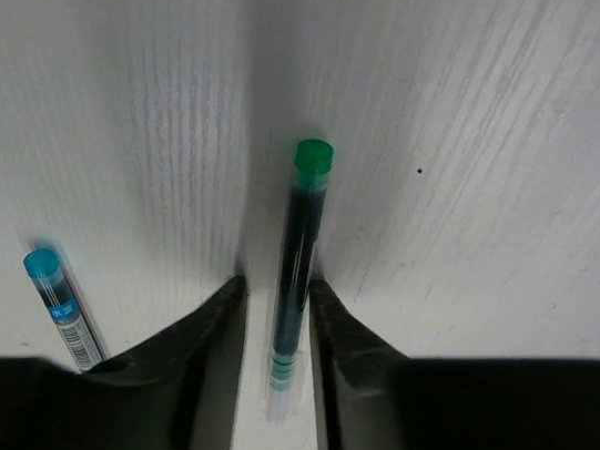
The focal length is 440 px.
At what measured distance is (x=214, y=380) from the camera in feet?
0.30

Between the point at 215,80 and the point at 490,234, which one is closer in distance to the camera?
the point at 215,80

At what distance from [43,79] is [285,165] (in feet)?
0.21

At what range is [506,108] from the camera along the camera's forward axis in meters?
0.11

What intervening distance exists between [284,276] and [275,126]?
0.05m

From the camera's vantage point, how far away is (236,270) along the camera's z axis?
5.80 inches

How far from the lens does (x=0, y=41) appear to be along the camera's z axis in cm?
10.2

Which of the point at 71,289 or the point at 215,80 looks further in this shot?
the point at 71,289

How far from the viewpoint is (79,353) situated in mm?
169

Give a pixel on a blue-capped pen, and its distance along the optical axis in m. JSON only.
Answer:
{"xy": [65, 318], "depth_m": 0.155}

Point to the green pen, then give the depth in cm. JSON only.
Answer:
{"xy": [296, 244], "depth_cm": 13.0}

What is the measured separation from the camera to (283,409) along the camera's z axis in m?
0.20

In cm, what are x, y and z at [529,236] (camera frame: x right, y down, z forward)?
(6.9, 0.4, 13.2)

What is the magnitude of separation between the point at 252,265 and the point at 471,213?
0.231 ft

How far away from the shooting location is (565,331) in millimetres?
160

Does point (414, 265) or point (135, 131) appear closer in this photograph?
point (135, 131)

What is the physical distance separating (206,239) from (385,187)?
0.06m

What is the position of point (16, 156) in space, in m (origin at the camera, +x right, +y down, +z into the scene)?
(-0.081, -0.019, 0.122)

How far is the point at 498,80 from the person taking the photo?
102 millimetres
